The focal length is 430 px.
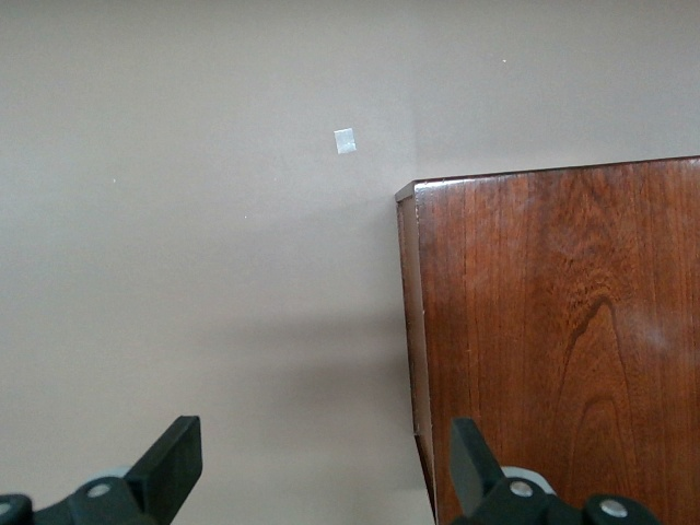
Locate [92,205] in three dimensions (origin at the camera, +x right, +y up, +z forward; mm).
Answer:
(-352, 84, 568)

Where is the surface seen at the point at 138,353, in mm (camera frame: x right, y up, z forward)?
(-301, -121, 590)

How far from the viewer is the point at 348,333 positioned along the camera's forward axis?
1.912 feet

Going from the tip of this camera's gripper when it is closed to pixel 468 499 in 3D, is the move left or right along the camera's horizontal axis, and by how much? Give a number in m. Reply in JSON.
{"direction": "right", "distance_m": 0.044}

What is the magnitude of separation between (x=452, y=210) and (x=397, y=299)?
9.39 inches

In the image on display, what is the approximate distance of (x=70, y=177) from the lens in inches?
22.21

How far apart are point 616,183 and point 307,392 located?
445 millimetres

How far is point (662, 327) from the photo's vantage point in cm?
36.7

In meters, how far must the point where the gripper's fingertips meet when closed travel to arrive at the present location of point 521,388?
0.268

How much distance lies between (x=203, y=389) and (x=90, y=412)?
0.558ft

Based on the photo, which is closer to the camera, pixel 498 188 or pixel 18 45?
pixel 498 188

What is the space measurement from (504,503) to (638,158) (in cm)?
60.1

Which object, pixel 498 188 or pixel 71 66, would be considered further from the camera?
pixel 71 66

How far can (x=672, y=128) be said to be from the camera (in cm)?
54.7

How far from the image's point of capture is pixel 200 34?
54.1 cm

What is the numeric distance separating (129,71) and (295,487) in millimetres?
613

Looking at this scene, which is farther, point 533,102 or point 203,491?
point 203,491

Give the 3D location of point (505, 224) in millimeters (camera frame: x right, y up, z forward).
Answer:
(129, 36, 358)

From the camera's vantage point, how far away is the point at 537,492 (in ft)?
0.331

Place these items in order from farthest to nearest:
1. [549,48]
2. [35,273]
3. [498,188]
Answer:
[35,273]
[549,48]
[498,188]

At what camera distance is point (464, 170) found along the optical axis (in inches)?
21.95

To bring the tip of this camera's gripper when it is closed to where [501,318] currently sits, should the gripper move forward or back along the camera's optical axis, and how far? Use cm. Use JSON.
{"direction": "forward", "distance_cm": 20.3}

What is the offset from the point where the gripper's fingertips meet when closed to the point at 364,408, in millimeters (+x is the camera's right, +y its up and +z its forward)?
(26, -136, 430)

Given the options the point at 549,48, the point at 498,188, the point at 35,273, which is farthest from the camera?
the point at 35,273

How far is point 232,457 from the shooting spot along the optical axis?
0.605 metres

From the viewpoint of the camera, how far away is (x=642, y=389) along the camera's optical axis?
1.227 feet

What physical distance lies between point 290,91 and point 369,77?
103 millimetres
